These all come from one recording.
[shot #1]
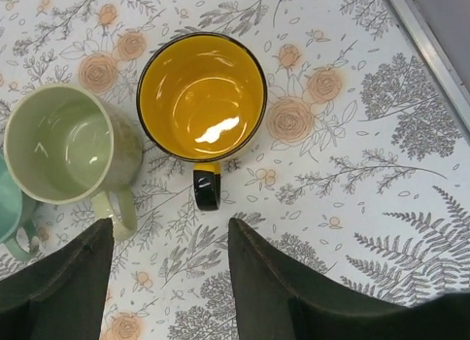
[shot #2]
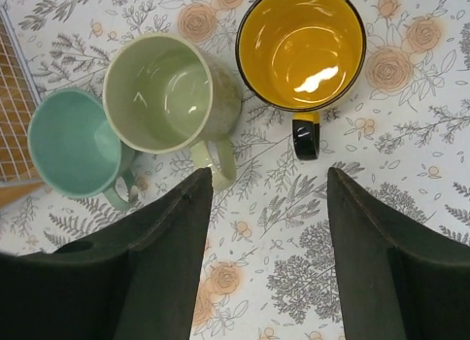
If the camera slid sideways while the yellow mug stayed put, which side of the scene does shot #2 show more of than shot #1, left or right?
Left
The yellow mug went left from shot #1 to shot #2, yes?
No
